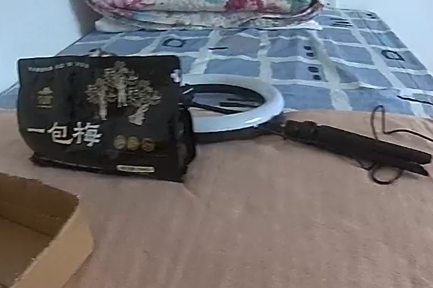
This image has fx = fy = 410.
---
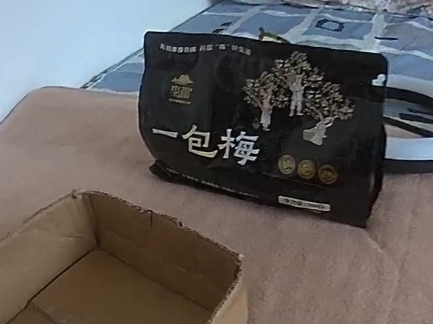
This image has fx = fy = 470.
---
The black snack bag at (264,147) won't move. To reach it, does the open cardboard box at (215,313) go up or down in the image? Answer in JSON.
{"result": "up"}

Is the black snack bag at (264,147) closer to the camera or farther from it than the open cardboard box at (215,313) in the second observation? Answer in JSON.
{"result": "farther"}

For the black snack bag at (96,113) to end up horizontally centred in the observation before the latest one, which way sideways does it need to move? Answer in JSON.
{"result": "right"}

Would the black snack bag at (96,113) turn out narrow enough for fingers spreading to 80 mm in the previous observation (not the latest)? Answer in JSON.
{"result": false}

